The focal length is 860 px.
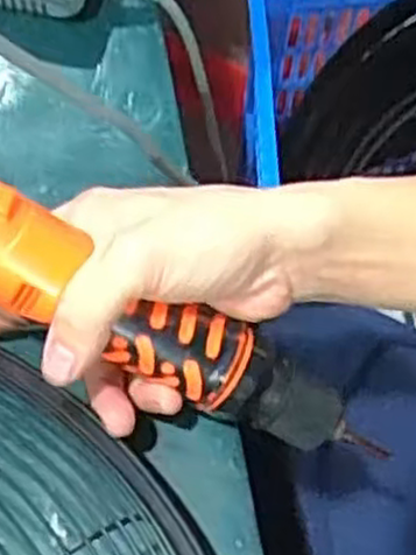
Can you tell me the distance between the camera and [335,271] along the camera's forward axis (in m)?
0.364

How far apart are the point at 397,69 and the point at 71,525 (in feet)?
2.731

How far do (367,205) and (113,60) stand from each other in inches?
7.01

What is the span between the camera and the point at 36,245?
1.091ft

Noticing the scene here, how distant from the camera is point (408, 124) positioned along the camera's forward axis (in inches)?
45.39

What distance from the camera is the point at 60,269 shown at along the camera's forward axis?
0.337 meters

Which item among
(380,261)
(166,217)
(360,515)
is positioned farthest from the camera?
(360,515)

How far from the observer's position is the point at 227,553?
1.184 ft

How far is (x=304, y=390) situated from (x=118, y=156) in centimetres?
15.8

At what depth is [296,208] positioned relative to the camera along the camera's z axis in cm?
34.8

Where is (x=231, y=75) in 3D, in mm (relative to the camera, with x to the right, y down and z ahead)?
(28, -258, 1157)

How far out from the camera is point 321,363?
533 mm

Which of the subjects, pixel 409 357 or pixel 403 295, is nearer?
pixel 403 295

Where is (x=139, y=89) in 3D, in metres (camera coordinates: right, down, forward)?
(-0.037, -0.098, 0.466)

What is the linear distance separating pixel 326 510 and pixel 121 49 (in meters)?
0.297

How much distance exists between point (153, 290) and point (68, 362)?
4.3cm

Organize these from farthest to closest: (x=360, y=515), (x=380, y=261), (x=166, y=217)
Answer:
(x=360, y=515) > (x=380, y=261) > (x=166, y=217)

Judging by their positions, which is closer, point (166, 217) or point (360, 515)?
point (166, 217)

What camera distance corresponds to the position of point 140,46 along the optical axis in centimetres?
47.6

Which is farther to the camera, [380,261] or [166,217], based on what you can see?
[380,261]

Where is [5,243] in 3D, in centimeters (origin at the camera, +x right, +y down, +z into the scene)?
(-7.8, -1.3, 32.8)

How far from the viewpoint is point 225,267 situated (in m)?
0.333

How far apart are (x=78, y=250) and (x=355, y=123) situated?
0.881 m
